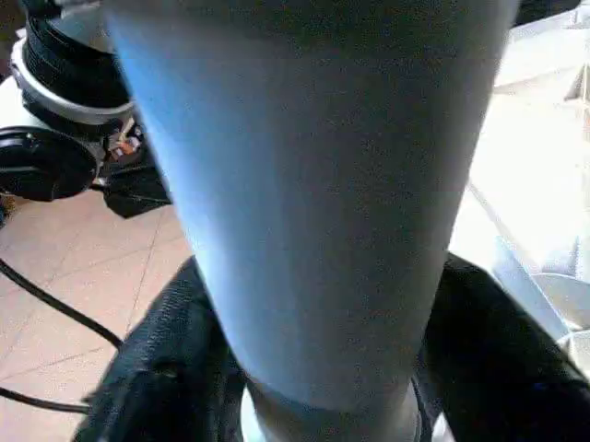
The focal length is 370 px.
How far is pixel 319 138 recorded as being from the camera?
39 mm

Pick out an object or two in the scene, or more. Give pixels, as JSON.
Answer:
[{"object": "leg", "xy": [313, 184]}]
